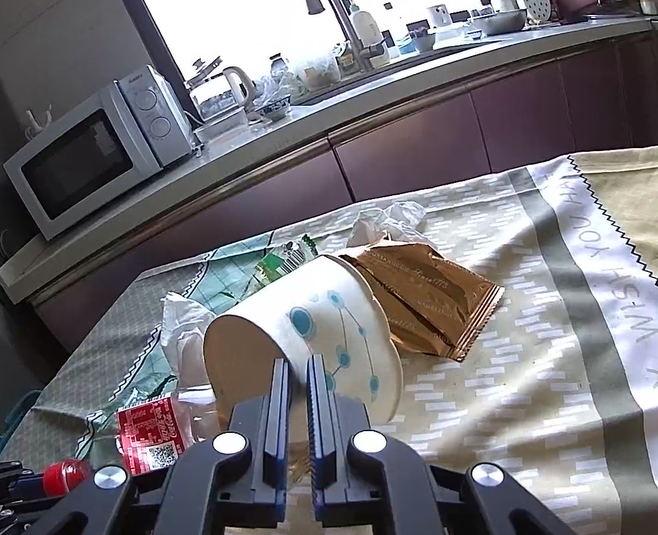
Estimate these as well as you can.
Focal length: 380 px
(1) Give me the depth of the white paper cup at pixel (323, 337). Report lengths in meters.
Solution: 0.134 m
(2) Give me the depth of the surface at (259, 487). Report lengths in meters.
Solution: 0.068 m
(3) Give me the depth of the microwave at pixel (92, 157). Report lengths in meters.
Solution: 0.739 m
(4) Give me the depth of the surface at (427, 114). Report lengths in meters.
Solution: 0.724 m
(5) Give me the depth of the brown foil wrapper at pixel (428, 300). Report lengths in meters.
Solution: 0.231 m
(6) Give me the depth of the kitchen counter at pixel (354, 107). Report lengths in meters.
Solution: 0.681 m
